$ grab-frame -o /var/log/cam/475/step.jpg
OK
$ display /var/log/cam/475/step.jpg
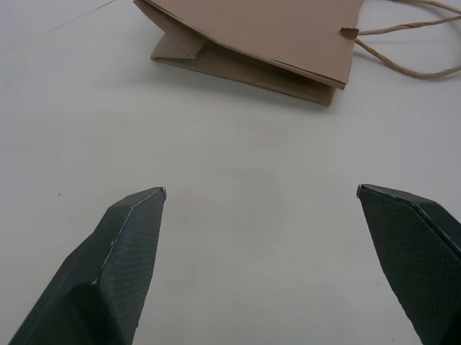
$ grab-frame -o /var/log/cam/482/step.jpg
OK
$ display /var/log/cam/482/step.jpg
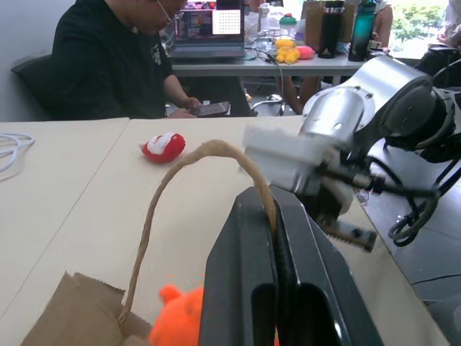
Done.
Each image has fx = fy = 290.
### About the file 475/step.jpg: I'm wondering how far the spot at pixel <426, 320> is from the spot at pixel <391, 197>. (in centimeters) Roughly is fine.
around 3 centimeters

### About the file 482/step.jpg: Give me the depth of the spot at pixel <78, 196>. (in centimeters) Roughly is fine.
around 45 centimeters

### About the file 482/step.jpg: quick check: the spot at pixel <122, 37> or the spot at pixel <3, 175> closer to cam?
the spot at pixel <3, 175>

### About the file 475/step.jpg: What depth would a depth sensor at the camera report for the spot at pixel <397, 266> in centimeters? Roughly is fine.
around 8 centimeters

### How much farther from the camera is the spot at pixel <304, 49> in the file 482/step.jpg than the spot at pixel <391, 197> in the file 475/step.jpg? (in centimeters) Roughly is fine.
100 centimeters

